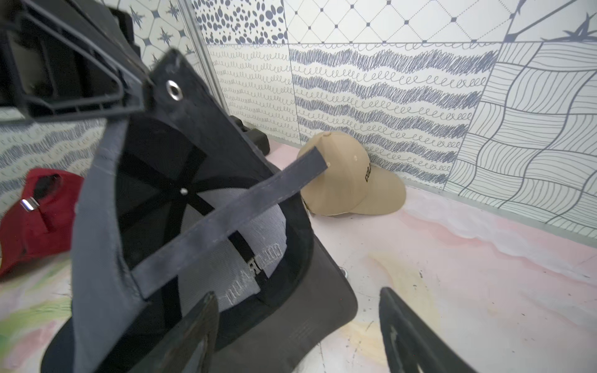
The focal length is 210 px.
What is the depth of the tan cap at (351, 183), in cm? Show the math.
Physical size: about 14.9 cm
Opposite edges: (350, 136), (352, 213)
Apparent size = sqrt((352 - 350)^2 + (213 - 136)^2) = 77 px
Distance from the camera = focal length * physical size / apparent size = 210 * 14.9 / 77 = 40.6 cm
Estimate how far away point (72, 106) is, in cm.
11.8
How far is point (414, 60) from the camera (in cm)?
37.9
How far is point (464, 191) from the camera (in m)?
0.449
